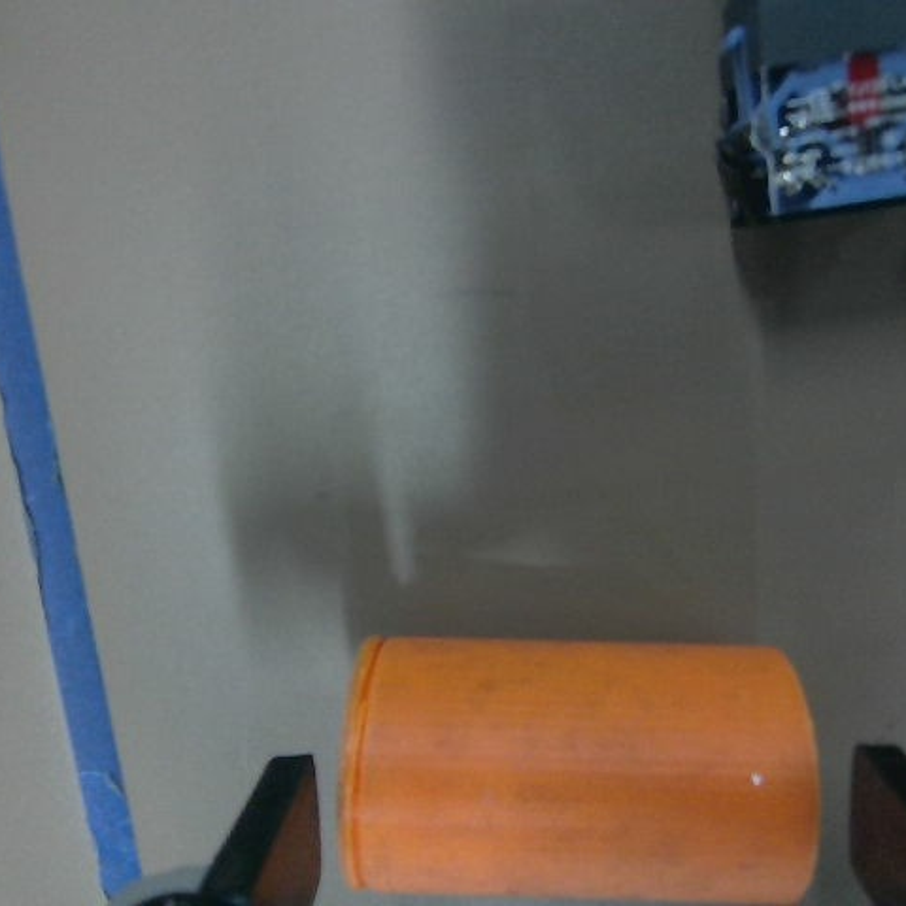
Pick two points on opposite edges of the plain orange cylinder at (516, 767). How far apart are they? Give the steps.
Real size: about 7.9 cm
Edge pixels: (341, 762), (817, 778)
Apparent size = sqrt((817 - 341)^2 + (778 - 762)^2) = 476 px
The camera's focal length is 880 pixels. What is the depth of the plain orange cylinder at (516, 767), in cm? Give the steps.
Distance = focal length * real size / apparent size = 880 * 7.9 / 476 = 14.6 cm
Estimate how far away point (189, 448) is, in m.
0.179
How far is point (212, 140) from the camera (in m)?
0.169
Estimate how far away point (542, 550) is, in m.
0.182
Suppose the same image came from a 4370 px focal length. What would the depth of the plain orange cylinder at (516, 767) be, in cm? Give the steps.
Distance = focal length * real size / apparent size = 4370 * 7.9 / 476 = 72.5 cm
